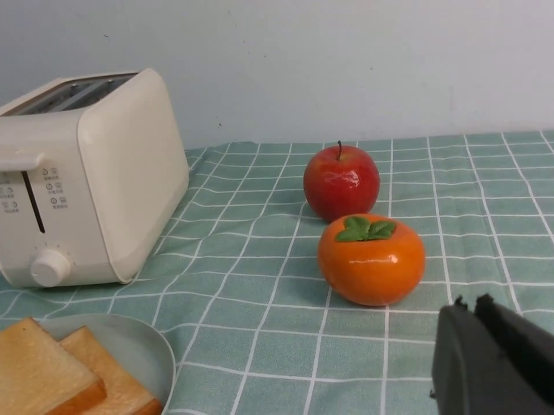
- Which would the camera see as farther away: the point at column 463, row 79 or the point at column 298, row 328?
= point at column 463, row 79
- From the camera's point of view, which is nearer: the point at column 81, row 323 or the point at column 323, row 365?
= point at column 323, row 365
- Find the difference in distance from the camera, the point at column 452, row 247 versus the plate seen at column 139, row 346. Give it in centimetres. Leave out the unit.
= 7.1
